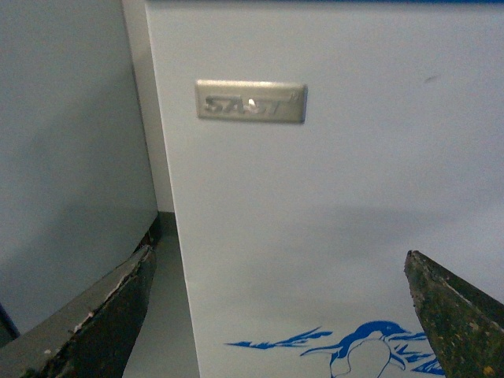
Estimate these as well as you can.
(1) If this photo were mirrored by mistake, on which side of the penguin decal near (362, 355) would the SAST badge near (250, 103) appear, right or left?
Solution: right
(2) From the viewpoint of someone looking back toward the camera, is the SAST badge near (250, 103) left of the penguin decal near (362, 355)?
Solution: no
